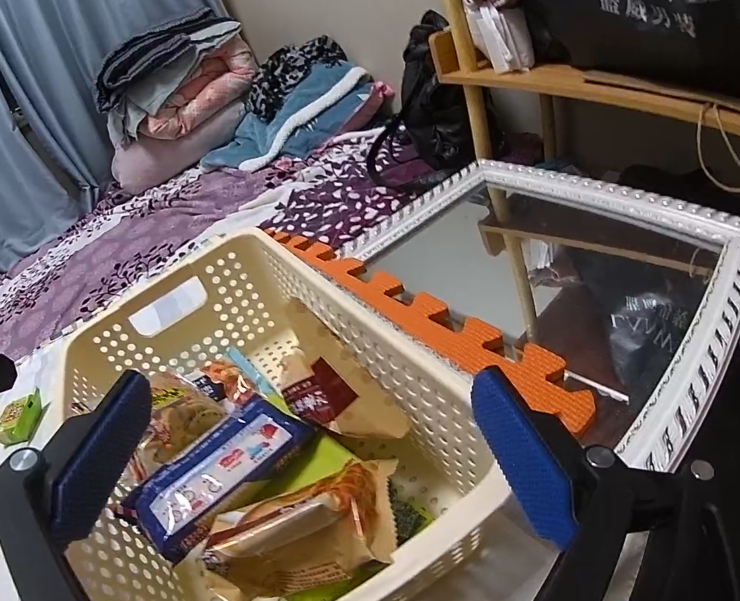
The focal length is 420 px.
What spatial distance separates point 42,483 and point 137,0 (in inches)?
75.87

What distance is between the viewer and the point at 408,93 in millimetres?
786

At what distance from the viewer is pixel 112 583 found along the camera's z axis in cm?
13.8

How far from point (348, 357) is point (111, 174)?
169.2cm

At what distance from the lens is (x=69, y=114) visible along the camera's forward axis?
1183 mm

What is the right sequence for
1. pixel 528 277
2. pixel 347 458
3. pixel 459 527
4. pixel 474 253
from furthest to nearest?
pixel 474 253 > pixel 528 277 > pixel 347 458 > pixel 459 527

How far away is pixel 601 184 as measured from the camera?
41.5 centimetres

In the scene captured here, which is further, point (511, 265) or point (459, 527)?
point (511, 265)

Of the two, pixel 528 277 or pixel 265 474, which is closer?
pixel 265 474

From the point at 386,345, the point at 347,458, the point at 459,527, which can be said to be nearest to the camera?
the point at 459,527

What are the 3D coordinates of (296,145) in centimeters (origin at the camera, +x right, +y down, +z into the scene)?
(-19.7, -42.6, 107.1)

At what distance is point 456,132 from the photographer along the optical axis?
709 mm

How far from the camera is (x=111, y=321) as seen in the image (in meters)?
0.288

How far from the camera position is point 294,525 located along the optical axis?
14.4cm

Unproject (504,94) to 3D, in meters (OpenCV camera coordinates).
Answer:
(0.308, -0.437, 0.794)

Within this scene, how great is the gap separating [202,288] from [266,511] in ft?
0.681

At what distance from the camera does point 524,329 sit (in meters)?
0.323

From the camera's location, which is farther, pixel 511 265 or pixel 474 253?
pixel 474 253

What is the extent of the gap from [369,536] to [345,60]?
1319 millimetres

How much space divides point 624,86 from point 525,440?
0.472m

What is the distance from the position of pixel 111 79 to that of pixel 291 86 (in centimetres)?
59.0

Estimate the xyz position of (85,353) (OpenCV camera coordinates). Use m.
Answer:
(-0.228, 0.050, 0.278)

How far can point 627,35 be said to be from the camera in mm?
319
